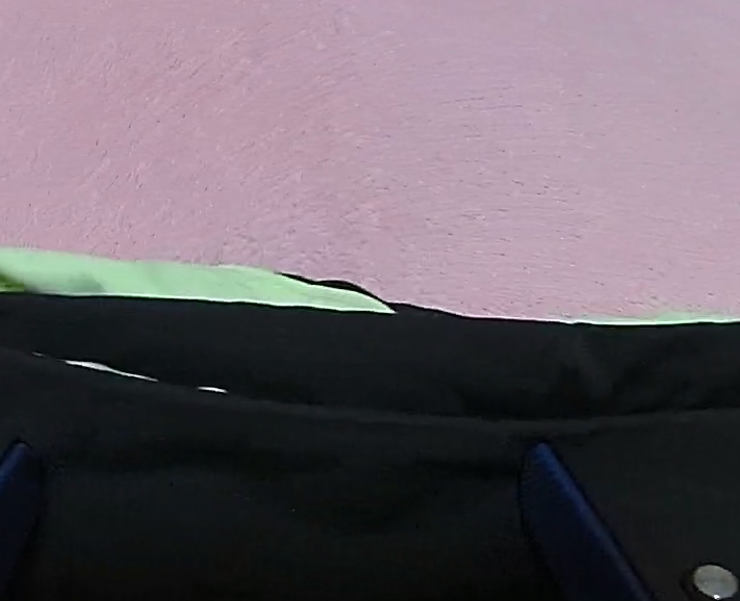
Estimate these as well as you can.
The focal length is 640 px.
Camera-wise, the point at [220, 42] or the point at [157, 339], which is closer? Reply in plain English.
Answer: Looking at the point at [220, 42] and the point at [157, 339], the camera sits closer to the point at [157, 339].
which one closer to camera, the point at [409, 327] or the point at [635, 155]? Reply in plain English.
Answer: Comparing the point at [409, 327] with the point at [635, 155], the nearer to the camera is the point at [409, 327].
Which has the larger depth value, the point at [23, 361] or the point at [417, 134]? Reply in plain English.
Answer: Given the point at [23, 361] and the point at [417, 134], the farther one from the lens is the point at [417, 134].
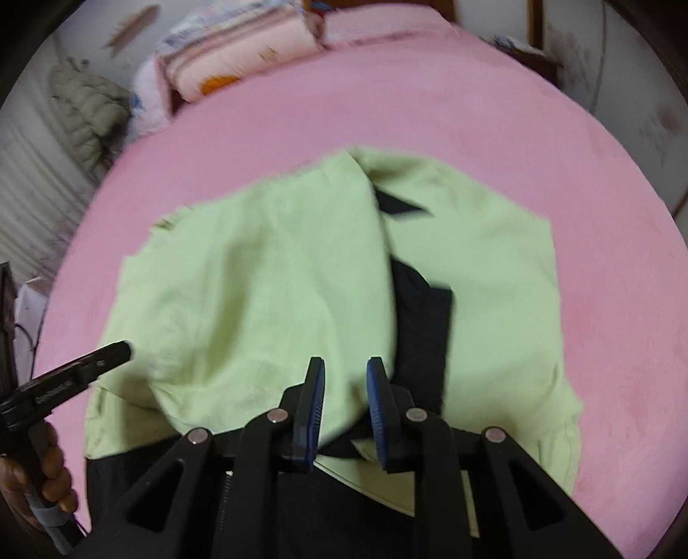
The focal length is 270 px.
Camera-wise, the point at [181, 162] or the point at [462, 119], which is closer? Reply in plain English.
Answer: Looking at the point at [181, 162] and the point at [462, 119], the camera sits closer to the point at [462, 119].
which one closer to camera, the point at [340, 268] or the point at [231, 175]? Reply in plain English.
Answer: Comparing the point at [340, 268] with the point at [231, 175], the nearer to the camera is the point at [340, 268].
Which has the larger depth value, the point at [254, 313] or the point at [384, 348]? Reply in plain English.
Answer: Given the point at [254, 313] and the point at [384, 348], the farther one from the lens is the point at [254, 313].
